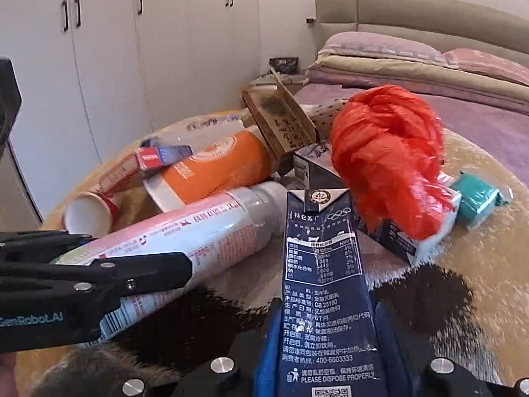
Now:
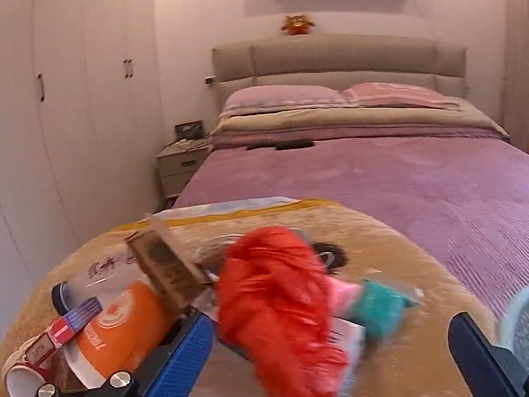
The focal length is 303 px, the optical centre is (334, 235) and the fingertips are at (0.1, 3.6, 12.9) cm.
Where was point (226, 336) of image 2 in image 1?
[340, 158]
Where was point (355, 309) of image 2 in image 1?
[453, 186]
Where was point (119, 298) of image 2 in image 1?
[219, 141]
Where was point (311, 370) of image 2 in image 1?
[424, 196]
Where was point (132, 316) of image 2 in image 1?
[230, 154]
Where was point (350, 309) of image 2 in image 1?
[448, 185]
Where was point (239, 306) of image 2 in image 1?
[361, 130]
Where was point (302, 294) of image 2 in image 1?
[423, 132]
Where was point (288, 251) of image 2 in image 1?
[412, 101]
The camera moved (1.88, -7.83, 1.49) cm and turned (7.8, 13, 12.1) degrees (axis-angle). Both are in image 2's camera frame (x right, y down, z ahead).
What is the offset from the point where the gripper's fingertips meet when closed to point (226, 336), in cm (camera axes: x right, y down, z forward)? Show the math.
In image 1: (340, 158)
Lens distortion: noticeable, but triangulation still works here
Without the rotation = (340, 158) rotated by (-7.8, -13, -12.1) degrees = (259, 207)
Parallax in y = 207 - 336 = -129 px
Pixels from centre = 207 - 235 = -28 px
Depth = (focal length × move down - pixels from centre × move ahead) / parallax = (303 × (-7.83) - (-28) × 1.49) / (-129) = (-2372.49 - (-41.72)) / (-129) = -2330.77 / (-129) = 18.1 cm
Right of the camera ≈ -7.0 cm
Down from the camera ≈ 6.6 cm
From the fingertips = (right, down, depth) - fingertips = (-7.0, 6.6, 18.1) - (0.1, 3.6, 12.9) = (-7.1, 3.0, 5.2) cm
Would closing now pinch that exact spot? no
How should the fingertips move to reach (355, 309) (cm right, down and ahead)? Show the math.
In image 1: (453, 186)
Lens distortion: small
Without the rotation = (453, 186) rotated by (-7.8, -13, -12.1) degrees = (371, 214)
Parallax in y = 214 - 309 = -95 px
Pixels from centre = 214 - 235 = -21 px
Depth = (focal length × move down - pixels from centre × move ahead) / parallax = (303 × (-7.83) - (-21) × 1.49) / (-95) = (-2372.49 - (-31.29)) / (-95) = -2341.2 / (-95) = 24.6 cm
Right of the camera = (x - centre x) × depth / focal length = (355 - 334) × 24.6 / 303 = 1.7 cm
Down from the camera = (y - centre y) × depth / focal length = (309 - 235) × 24.6 / 303 = 6.0 cm
From the fingertips = (right, down, depth) - fingertips = (1.7, 6.0, 24.6) - (0.1, 3.6, 12.9) = (1.6, 2.4, 11.7) cm
Would closing now pinch that exact spot? no
